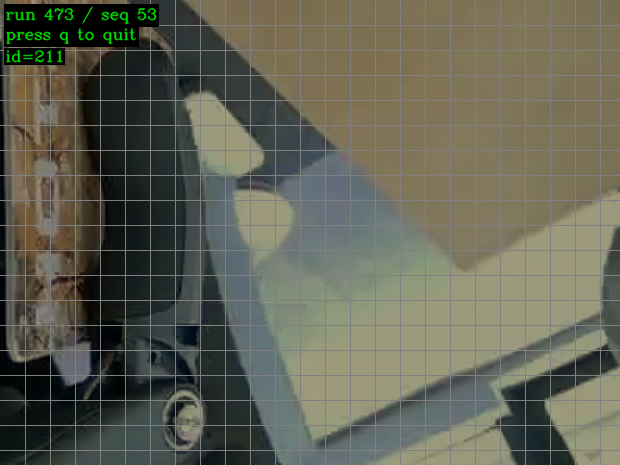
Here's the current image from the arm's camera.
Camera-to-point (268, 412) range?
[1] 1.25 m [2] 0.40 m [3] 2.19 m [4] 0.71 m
1
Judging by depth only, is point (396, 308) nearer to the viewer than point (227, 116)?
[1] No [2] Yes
1
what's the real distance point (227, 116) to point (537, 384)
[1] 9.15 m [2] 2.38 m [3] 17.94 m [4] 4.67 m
2
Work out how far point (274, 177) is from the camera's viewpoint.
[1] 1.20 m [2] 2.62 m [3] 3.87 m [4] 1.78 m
4
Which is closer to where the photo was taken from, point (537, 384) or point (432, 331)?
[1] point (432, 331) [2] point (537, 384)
1
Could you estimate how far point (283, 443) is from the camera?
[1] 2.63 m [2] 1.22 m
2
